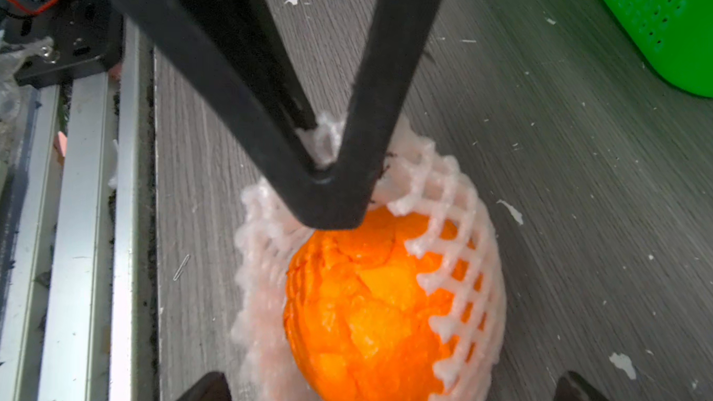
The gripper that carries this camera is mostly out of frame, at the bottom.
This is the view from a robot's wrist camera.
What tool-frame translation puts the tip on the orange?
left: 9 mm, up: 9 mm and forward: 6 mm
